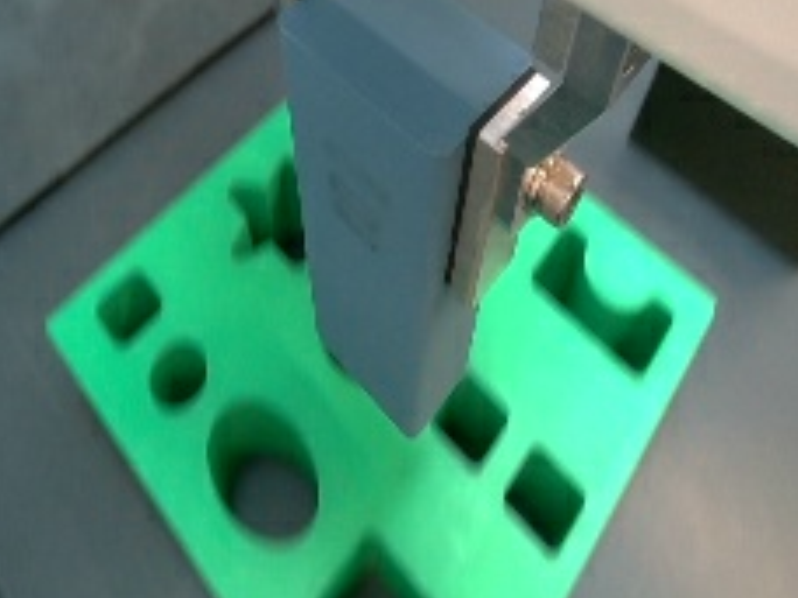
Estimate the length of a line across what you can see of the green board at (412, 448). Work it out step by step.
True size: about 24.3 cm
Endpoints: (91, 280), (593, 543)
Size in the image = sqrt((593 - 91)^2 + (543 - 280)^2) = 567 px
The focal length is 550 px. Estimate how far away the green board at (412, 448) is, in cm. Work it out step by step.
Distance from the camera = focal length * true size / size in the image = 550 * 24.3 / 567 = 23.6 cm
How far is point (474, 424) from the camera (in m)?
0.266
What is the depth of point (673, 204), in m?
0.349
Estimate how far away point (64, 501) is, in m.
0.271
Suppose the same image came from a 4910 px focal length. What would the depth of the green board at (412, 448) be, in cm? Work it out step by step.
Distance from the camera = focal length * true size / size in the image = 4910 * 24.3 / 567 = 210.4 cm
